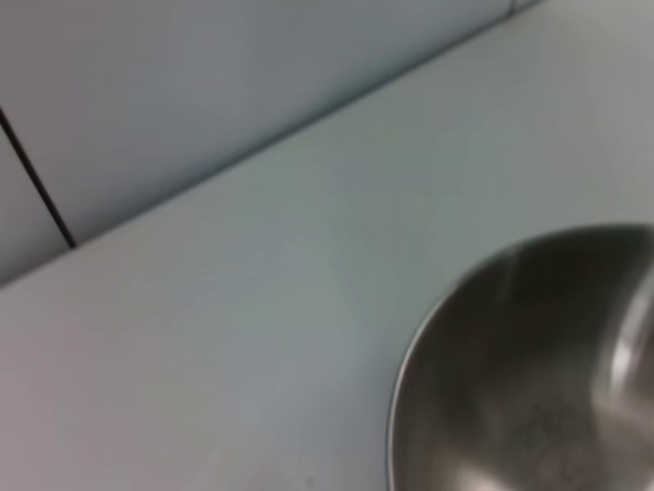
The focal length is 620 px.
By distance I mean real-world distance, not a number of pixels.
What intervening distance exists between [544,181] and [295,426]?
0.756 feet

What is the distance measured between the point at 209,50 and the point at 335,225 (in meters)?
0.134

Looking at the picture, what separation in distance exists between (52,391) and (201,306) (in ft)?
0.296

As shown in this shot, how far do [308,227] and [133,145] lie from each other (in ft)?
0.406

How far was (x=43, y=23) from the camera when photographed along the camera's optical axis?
331 millimetres

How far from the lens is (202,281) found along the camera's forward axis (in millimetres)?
373

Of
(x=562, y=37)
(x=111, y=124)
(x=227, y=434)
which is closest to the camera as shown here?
(x=227, y=434)

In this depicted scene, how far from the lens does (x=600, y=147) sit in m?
0.432

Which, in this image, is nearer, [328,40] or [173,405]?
[173,405]

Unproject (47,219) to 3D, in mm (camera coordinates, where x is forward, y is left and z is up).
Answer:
(415, 180, 19)

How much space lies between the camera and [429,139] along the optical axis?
439 millimetres

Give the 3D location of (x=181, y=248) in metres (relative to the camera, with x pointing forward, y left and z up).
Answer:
(0.389, 0.087, 0.000)

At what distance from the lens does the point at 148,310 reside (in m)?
0.363

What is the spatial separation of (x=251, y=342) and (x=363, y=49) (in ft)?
0.818

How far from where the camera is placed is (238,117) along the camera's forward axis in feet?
1.435

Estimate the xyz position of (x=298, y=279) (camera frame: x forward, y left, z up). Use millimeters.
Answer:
(372, 13, -19)

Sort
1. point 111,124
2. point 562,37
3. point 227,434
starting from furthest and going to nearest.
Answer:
point 562,37 → point 111,124 → point 227,434

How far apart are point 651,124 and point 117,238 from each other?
0.376 meters

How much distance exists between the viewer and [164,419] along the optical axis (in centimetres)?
32.4

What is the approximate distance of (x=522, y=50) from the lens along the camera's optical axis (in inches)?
19.58

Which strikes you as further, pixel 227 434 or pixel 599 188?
pixel 599 188

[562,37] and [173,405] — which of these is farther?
[562,37]

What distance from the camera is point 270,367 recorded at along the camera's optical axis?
0.339 m
